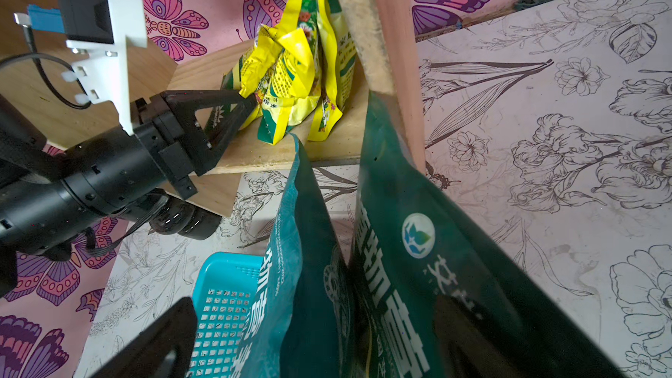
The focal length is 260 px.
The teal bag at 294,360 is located 3.6 centimetres from the end effector's fingertips.
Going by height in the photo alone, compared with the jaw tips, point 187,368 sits lower.
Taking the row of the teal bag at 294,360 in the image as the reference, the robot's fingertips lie above it.
